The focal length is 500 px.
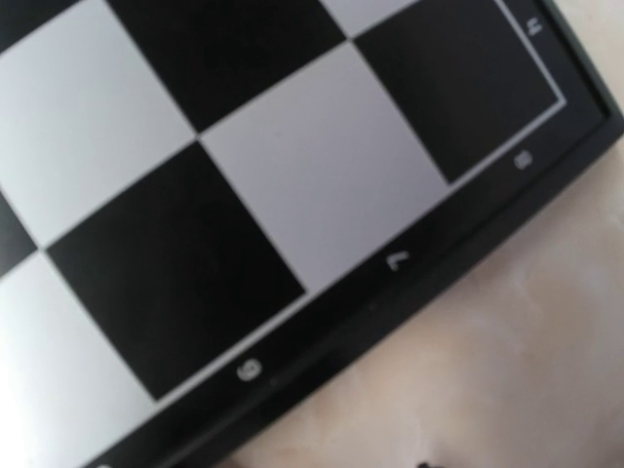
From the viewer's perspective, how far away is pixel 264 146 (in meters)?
0.080

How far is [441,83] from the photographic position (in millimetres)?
86

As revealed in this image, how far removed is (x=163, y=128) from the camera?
0.253ft

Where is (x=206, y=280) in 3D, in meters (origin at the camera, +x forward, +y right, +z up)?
(0.078, -0.016, -0.007)

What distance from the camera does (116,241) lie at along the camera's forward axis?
7.6cm

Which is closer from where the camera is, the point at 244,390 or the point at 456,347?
the point at 244,390

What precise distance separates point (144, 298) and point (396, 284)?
42 mm

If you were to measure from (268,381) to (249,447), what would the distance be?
0.025 metres

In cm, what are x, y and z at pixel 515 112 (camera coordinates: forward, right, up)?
(8.9, 4.0, 2.3)

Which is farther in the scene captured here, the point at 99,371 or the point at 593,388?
the point at 593,388

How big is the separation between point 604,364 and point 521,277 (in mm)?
35

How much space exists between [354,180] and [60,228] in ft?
0.159

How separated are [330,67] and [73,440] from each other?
76 mm

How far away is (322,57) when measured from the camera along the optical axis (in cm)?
8.2

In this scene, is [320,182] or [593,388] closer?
[320,182]

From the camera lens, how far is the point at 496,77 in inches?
3.47

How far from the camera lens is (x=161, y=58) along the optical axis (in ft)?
0.252

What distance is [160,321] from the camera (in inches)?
3.03

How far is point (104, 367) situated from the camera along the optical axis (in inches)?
2.96

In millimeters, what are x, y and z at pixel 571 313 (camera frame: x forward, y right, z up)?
(110, 63, -19)
